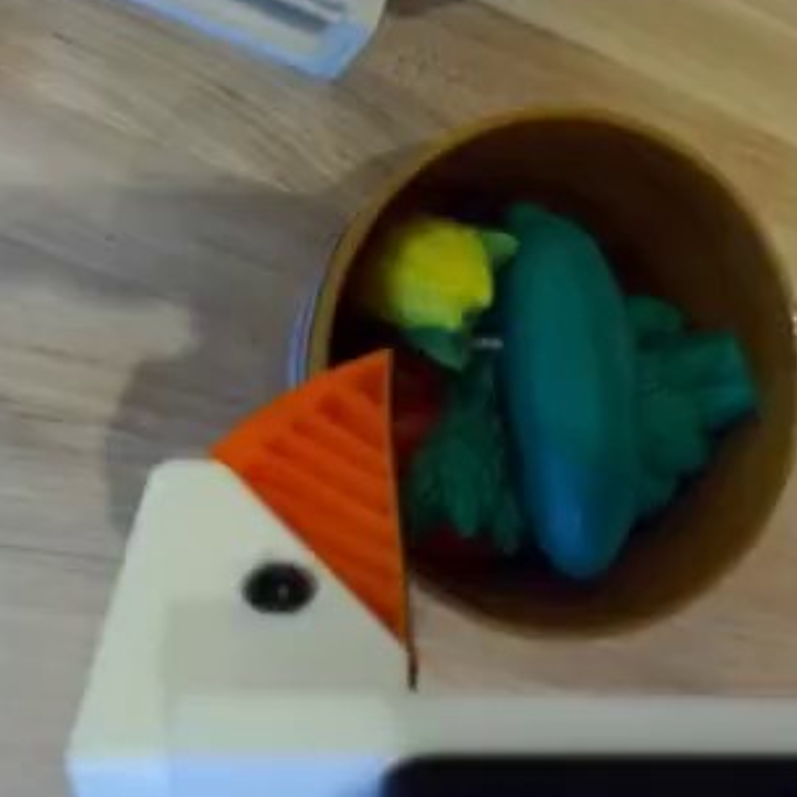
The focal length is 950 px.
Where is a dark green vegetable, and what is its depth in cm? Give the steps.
Location: (570, 415)
Opposite edges: (558, 216), (577, 578)
Size in the image = sqrt((577 - 558)^2 + (578 - 216)^2) = 362 px
Physical size ≈ 9.3 cm
Depth = focal length * physical size / size in the image = 950 * 9.3 / 362 = 24.4 cm
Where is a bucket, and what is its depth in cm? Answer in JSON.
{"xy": [557, 363], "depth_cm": 23.1}
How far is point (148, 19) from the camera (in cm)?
30.7
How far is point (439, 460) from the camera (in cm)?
24.3
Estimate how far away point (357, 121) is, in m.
0.328
